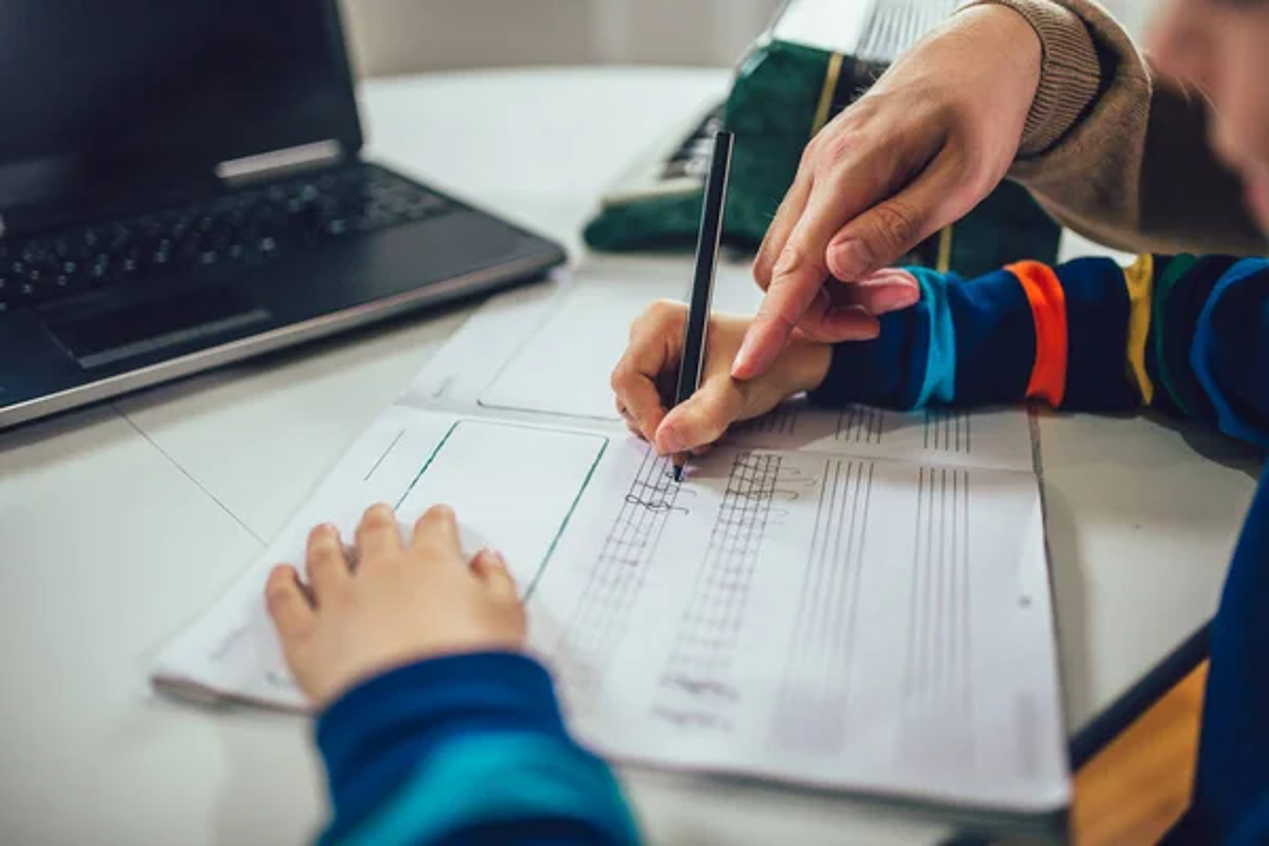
What's nearer the camera in this picture, the surface at (206,468) or the surface at (978,705)? Reply in plain English.

The surface at (206,468) and the surface at (978,705) differ in depth, and the closer of them is the surface at (978,705).

Give me the difference in range between the black pencil located at (705,271) and the surface at (392,705), the first being farther. Reply in plain English.

With the surface at (392,705) set to zero depth, the black pencil located at (705,271) sits at 0.169 m.

Quick one: depth of the surface at (43,512)? Reply in plain English.

The surface at (43,512) has a depth from the camera of 0.651 m.

